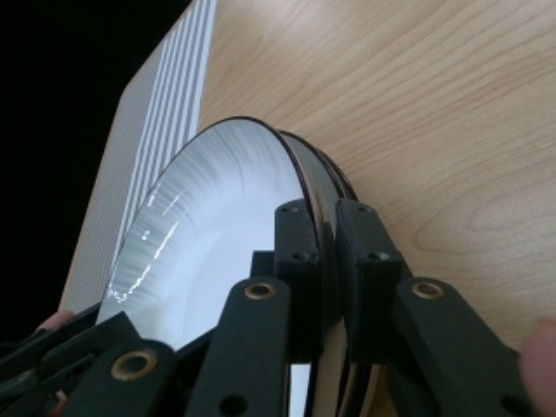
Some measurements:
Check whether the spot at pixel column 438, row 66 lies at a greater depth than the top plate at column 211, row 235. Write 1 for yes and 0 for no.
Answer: 0
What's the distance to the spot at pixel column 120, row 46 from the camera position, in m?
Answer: 1.321 m
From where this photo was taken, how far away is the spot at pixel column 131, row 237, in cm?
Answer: 22.6 cm
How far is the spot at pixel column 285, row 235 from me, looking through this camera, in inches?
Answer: 3.4 in
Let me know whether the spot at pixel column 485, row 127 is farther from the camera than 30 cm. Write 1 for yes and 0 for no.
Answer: 0
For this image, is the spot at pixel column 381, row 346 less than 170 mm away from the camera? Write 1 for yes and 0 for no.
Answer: 1
